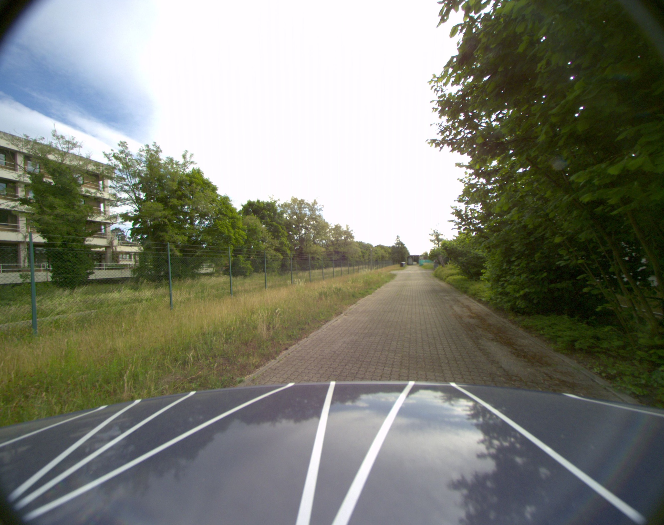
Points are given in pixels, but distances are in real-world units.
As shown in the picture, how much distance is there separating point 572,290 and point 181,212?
25.6 meters

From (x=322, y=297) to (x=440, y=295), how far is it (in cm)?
588

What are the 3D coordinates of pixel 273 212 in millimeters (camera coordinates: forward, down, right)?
(36740, -8324, -9424)

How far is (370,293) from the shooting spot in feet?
40.9

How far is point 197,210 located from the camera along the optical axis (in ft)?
68.4

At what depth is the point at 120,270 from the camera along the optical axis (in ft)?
94.6

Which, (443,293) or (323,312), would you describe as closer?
(323,312)

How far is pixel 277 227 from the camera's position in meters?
35.3

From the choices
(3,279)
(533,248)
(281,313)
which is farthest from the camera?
(3,279)

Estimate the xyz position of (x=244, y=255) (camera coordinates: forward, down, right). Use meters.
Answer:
(28.27, -1.20, -10.72)

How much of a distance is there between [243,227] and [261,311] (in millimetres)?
19618

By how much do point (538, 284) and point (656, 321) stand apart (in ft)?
6.51

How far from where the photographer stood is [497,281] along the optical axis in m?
6.28

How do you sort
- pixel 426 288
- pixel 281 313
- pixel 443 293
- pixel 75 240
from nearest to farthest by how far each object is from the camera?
pixel 281 313 → pixel 443 293 → pixel 426 288 → pixel 75 240

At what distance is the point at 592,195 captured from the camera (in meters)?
1.81

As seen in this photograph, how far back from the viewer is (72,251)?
16283 mm

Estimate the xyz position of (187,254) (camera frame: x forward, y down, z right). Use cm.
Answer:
(2289, -105, -1430)

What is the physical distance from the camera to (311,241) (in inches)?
1782

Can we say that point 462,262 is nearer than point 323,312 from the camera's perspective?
No

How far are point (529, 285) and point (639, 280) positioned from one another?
205 centimetres

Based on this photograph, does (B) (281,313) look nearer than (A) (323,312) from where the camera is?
Yes

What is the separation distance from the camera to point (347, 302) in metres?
9.86

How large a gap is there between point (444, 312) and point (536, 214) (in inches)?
171
